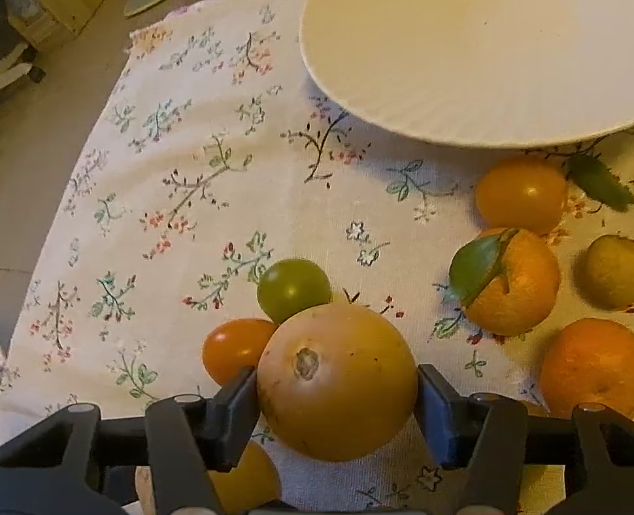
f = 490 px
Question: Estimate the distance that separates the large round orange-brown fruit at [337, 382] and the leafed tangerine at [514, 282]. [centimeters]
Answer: 6.7 cm.

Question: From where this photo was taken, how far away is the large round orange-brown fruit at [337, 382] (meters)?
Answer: 0.127 m.

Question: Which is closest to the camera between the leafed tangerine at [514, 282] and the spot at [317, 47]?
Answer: The leafed tangerine at [514, 282].

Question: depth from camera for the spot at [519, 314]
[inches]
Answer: 5.9 in.

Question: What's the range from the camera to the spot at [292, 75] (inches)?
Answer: 10.6 in.

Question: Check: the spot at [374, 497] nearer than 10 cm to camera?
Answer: No.

